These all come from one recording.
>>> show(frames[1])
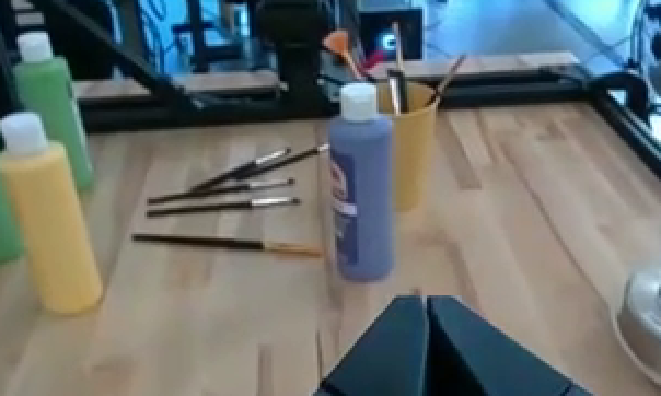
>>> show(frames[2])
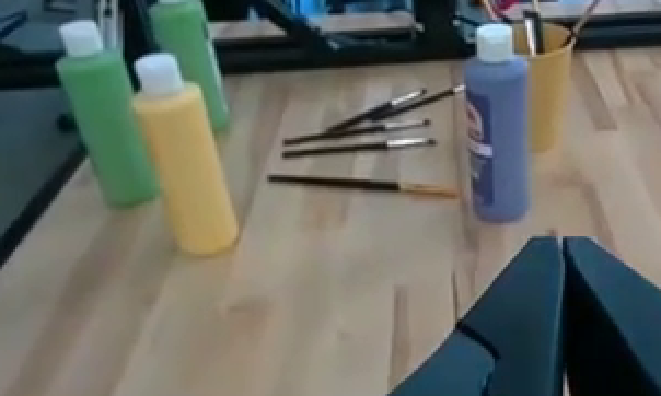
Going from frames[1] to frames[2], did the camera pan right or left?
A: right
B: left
B
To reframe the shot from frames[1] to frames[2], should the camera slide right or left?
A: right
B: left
B
